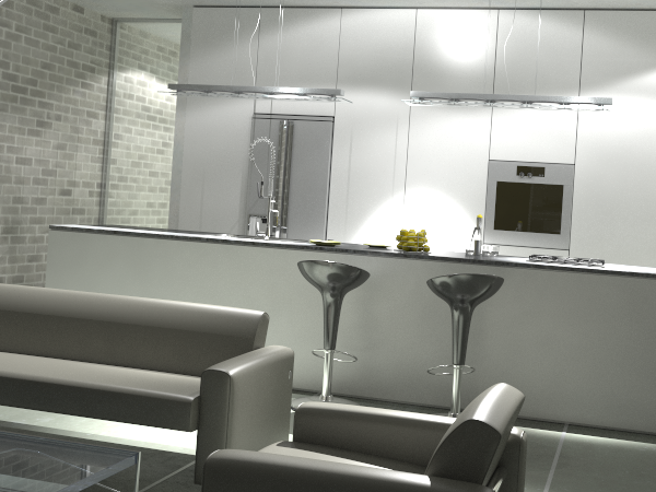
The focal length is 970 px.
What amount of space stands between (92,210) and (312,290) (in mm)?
3979

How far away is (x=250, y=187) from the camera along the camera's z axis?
28.3ft

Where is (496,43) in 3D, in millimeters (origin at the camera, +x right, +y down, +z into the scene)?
(1410, -1692, 7991)

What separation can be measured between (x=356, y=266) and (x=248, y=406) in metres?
2.21

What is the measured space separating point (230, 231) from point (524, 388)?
3527mm

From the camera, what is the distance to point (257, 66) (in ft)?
28.3

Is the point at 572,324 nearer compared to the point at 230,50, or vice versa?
the point at 572,324

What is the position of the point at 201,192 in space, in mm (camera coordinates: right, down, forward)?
(-1147, -484, 8827)

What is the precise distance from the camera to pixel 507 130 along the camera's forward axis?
314 inches

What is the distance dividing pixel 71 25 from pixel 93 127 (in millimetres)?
1044

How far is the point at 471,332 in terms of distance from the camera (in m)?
6.21

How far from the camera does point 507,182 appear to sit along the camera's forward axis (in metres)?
7.99

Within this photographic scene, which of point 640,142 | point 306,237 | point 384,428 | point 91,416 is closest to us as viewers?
point 384,428

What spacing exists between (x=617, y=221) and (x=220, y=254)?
3.24 m

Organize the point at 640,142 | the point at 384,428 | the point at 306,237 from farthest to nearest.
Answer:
the point at 306,237, the point at 640,142, the point at 384,428

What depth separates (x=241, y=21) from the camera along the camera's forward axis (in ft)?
28.4

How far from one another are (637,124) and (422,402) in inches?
120

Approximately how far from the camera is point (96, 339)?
5051 mm

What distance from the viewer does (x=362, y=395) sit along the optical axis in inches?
253

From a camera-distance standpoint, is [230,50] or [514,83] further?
[230,50]

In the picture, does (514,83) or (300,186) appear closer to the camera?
(514,83)

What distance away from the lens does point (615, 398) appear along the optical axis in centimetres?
596

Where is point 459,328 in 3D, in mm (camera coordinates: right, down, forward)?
(776, 484, 5724)
